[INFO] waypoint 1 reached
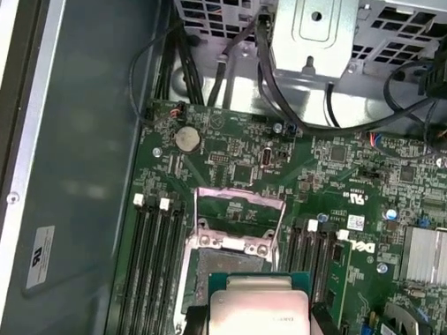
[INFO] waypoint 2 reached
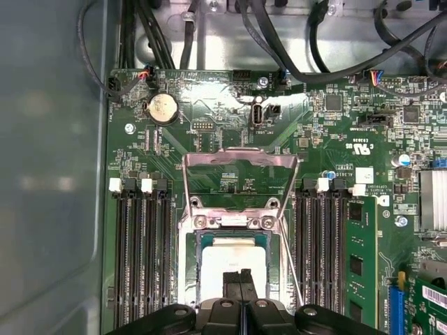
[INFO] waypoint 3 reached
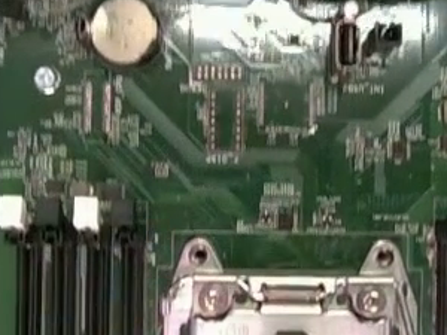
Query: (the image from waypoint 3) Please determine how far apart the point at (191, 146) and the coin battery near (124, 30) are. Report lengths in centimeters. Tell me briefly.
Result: 3.9 cm or so.
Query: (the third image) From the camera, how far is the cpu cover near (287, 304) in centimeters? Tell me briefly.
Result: Depth: 16.8 cm.
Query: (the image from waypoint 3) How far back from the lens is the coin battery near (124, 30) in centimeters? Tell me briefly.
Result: 17.7 cm or so.
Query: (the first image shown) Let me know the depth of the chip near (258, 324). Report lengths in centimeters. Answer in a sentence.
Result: It's about 14.5 cm away.
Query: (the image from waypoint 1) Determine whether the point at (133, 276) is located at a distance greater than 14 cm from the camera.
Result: yes
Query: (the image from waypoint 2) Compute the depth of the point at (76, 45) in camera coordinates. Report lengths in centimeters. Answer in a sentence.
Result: Its depth is about 15.5 cm.
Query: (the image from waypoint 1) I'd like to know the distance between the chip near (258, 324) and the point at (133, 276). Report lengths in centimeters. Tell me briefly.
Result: Somewhere around 16.0 cm.
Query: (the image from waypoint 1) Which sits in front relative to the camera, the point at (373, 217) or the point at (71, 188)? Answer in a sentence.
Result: The closer one is the point at (71, 188).
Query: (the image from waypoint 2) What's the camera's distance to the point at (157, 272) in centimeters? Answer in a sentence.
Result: It's about 19.0 cm away.
